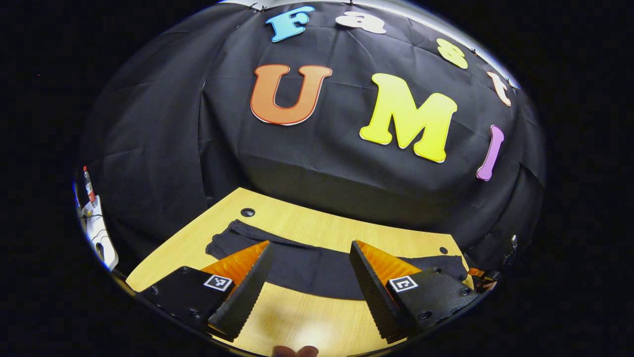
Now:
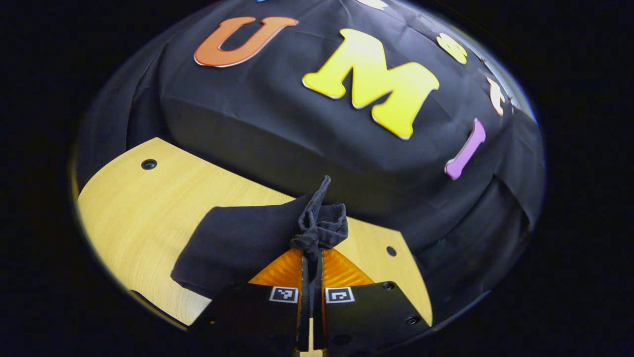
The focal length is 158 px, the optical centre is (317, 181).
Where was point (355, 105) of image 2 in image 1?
[401, 146]
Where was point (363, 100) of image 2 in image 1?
[406, 141]
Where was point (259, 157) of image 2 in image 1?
[337, 197]
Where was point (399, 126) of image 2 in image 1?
[435, 154]
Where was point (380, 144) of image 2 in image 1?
[425, 171]
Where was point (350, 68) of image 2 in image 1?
[391, 115]
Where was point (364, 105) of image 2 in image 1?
[407, 145]
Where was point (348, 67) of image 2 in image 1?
[389, 115]
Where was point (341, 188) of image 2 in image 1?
[400, 209]
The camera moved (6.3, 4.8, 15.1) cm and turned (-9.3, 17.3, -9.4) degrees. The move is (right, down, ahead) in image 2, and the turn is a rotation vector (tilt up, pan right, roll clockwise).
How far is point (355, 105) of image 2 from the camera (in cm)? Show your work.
In image 1: (401, 146)
Lens distortion: too large to triangulate
Estimated depth ≈ 36.7 cm
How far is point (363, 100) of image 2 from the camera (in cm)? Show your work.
In image 1: (406, 141)
Lens distortion: too large to triangulate
Estimated depth ≈ 36.1 cm
